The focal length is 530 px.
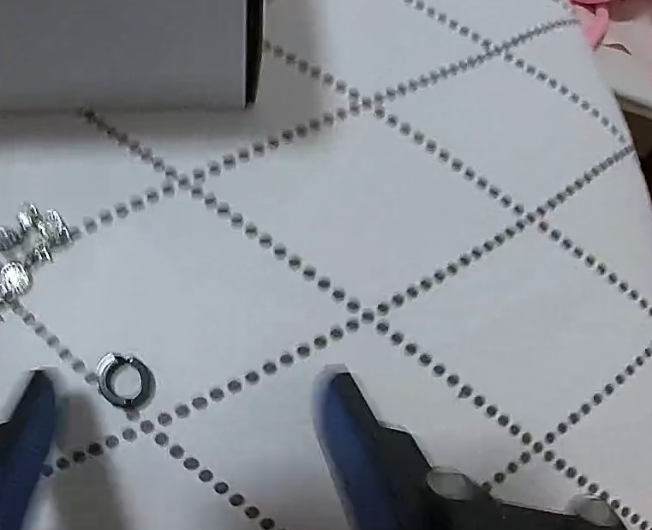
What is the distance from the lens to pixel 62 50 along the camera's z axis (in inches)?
4.75

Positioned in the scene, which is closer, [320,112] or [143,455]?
[143,455]

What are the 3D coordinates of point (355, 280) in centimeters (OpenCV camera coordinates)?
(0.8, 0.4, 14.4)

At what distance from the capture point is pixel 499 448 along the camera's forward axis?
134 millimetres

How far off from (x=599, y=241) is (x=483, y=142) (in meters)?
0.051

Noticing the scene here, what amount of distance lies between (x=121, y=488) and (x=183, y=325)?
45mm

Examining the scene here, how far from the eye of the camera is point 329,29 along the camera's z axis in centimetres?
17.4

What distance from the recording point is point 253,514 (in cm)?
12.0

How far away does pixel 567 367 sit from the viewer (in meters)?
0.145

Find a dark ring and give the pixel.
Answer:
(125, 376)

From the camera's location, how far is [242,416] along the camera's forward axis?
127mm

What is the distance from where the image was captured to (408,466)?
0.265 feet

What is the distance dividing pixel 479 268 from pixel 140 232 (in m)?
0.097

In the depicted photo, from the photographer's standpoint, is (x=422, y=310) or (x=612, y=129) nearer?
(x=422, y=310)

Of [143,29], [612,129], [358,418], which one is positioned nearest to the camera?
[358,418]

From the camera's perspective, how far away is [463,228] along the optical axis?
155mm

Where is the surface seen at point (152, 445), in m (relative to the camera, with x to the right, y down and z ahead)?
(-0.041, 0.045, 0.121)
